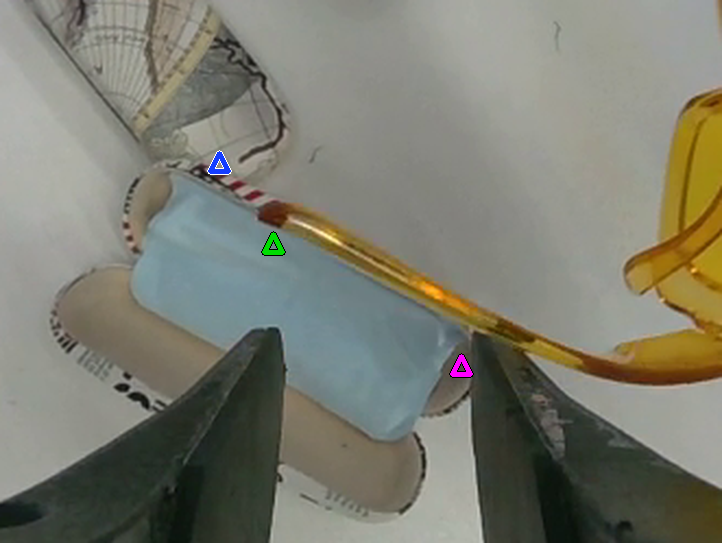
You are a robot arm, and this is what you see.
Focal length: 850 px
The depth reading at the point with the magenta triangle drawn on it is 34.2 cm.
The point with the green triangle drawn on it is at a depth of 33.6 cm.
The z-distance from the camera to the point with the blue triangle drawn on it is 35.1 cm.
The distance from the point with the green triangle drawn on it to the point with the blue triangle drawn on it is 4.4 cm.
